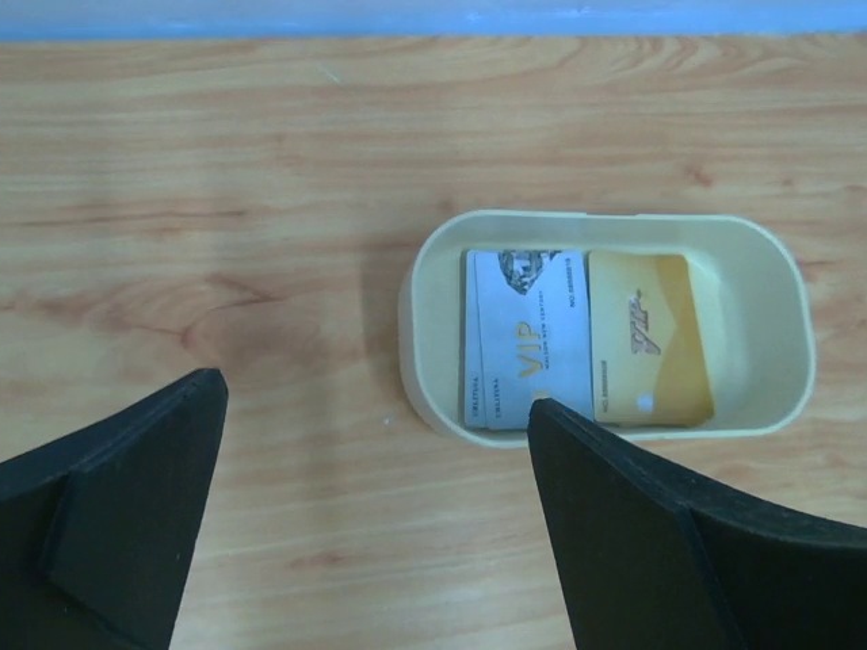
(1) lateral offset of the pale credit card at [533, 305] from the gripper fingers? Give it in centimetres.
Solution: Right: 7.8 cm.
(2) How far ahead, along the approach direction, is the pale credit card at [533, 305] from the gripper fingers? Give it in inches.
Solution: About 4.4 in.
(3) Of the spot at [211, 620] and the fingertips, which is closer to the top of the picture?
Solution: The fingertips.
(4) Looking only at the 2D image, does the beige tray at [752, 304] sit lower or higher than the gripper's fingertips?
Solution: Higher.
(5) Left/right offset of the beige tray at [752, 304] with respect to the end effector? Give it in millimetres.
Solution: Right: 191 mm.
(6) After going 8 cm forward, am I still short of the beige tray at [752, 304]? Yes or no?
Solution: Yes.
